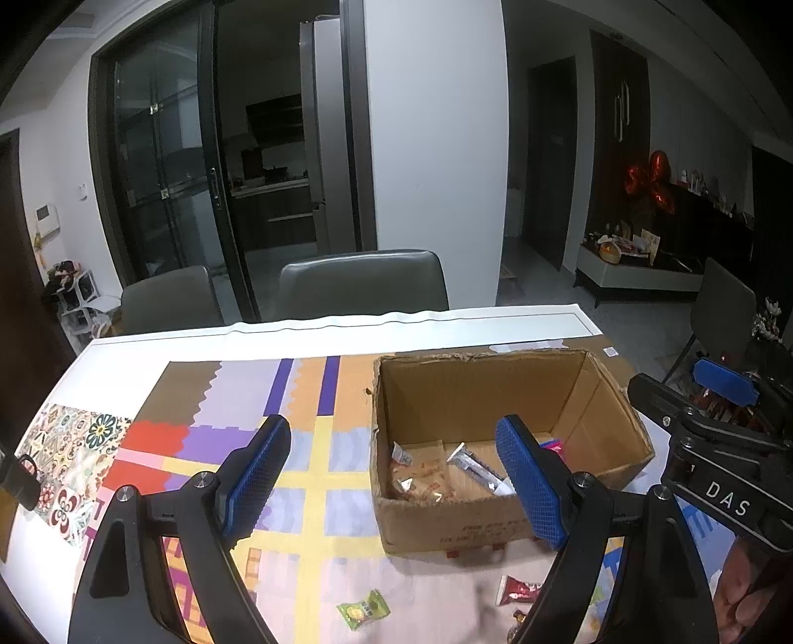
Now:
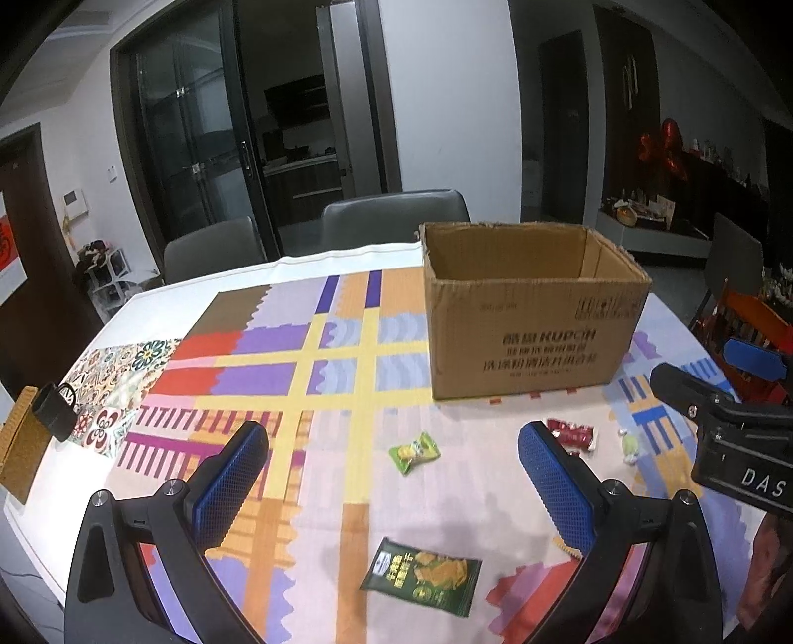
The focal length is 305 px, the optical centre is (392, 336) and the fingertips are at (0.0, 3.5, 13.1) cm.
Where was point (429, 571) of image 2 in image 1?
out of view
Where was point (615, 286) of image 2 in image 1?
[613, 477]
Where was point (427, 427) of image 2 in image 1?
[377, 584]
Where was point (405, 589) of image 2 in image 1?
out of view
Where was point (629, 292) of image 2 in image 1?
[626, 475]
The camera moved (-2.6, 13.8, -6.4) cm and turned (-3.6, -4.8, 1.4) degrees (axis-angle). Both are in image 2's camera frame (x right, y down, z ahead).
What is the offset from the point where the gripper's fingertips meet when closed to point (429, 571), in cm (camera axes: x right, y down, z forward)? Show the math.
Same point in image 1: out of view, so can't triangulate
Depth by eye: about 18.7 cm
Right of the camera: about 3.0 cm
Down from the camera: about 18.5 cm
From the fingertips = (right, down, depth) - fingertips = (3.0, 18.5, 18.7) - (0.0, 3.5, 13.1) = (3.0, 15.0, 5.6) cm
Is that point where the fingertips would close? no
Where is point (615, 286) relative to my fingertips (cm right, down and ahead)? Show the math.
Same point in image 1: (613, 477)
Lens distortion: too large to triangulate
Depth by eye: about 22.2 cm
Right of the camera: about 20.5 cm
Down from the camera: about -4.6 cm
From the fingertips = (right, down, depth) - fingertips = (20.5, -4.6, 22.2) - (0.0, 3.5, 13.1) = (20.5, -8.1, 9.1) cm
Is that point where the fingertips would close? no
